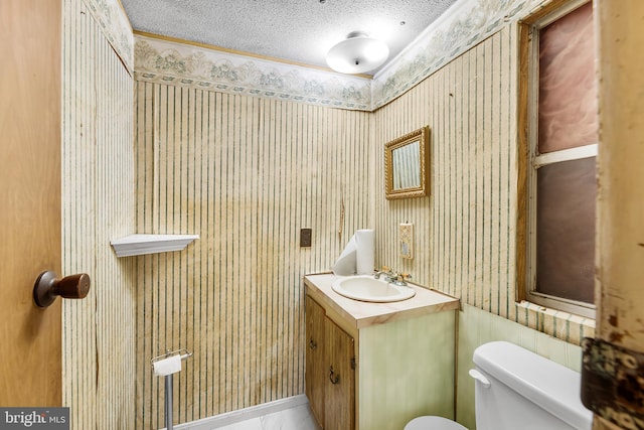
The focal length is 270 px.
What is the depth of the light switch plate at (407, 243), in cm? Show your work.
Endpoints: (406, 222), (406, 259)
True span ≈ 22.5 cm
Span in the image = 259 - 222 = 37 px
Distance from the camera = focal length * true span / span in the image = 270 * 22.5 / 37 = 164.2 cm
